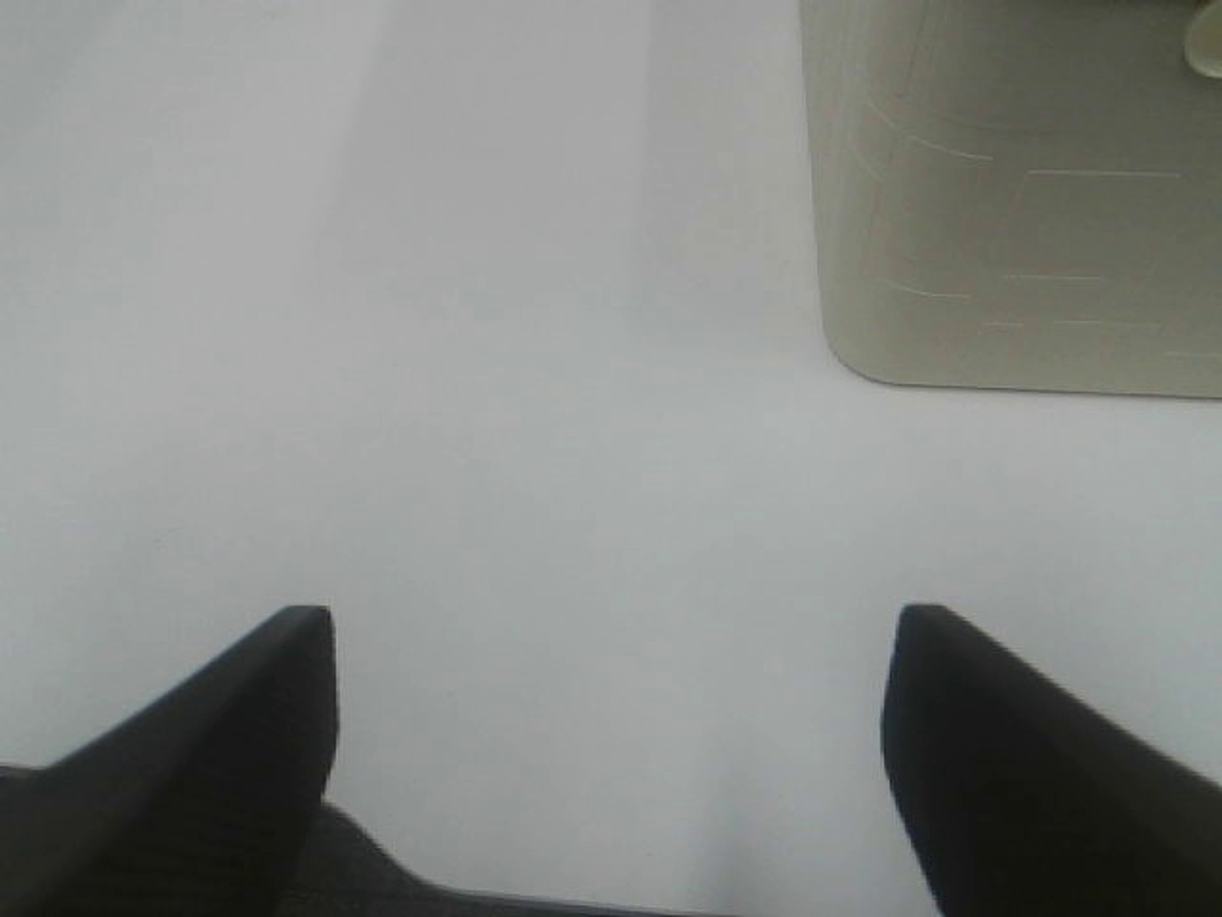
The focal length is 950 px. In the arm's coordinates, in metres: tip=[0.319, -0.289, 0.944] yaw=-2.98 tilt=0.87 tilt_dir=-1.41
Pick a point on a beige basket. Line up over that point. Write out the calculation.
Beige basket: pixel (1012, 191)
Spot straight below the gripper: (592, 850)
Offset right in the picture ≈ 0.134 m
Offset up in the picture ≈ 0.187 m
Picture right, in the arm's axes = (cos(yaw), sin(yaw)) = (cos(-2.98), sin(-2.98)) = (-0.987, -0.161)
Picture up, in the arm's axes = (-sin(yaw), cos(yaw)) = (0.161, -0.987)
Move = offset right × picture right + offset up × picture up = 0.134 × (-0.987, -0.161) + 0.187 × (0.161, -0.987) = (-0.102, -0.206) m
New position = tip + move = (0.319, -0.289) + (-0.102, -0.206) = (0.217, -0.495) m
Distance to move = √((-0.102)² + (-0.206)²) = 0.230 m
Lined up to begin with (within 0.02 m)? 0.230 ≥ 0.02, so no
